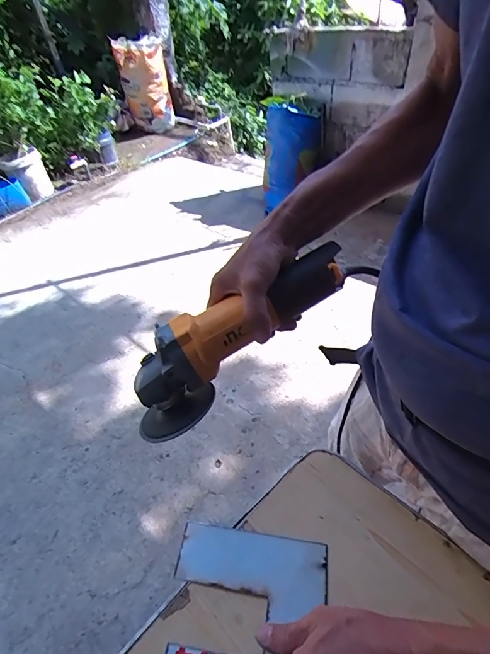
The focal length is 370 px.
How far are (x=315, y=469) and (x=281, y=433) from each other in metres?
0.88

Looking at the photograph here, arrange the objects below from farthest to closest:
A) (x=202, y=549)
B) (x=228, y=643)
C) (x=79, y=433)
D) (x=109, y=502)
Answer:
(x=79, y=433) → (x=109, y=502) → (x=202, y=549) → (x=228, y=643)

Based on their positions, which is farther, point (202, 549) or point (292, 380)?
point (292, 380)

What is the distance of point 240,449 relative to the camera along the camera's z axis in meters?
1.28

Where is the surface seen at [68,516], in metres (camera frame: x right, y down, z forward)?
(-0.575, 0.616, 1.204)

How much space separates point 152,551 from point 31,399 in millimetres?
871

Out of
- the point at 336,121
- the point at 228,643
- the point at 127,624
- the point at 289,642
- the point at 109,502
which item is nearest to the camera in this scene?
the point at 289,642

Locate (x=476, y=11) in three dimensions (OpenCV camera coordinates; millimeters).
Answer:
(134, -182, 213)

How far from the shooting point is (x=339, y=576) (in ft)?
1.25

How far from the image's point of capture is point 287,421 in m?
1.34

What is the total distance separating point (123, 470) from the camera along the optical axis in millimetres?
1280

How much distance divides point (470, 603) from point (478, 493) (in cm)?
13.3

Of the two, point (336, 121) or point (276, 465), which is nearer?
point (276, 465)

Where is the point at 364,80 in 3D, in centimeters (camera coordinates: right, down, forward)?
(66.9, -138.2, 207.1)

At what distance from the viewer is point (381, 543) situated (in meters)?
0.40

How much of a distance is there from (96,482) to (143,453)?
181 mm

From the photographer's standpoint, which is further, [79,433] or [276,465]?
[79,433]

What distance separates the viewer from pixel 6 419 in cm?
149.6

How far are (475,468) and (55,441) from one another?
147.0cm

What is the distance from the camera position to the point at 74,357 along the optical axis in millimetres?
1693

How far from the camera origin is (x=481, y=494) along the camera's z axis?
0.30 meters

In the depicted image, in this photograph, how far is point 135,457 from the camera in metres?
1.31

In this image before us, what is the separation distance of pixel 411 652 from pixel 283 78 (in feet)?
8.90
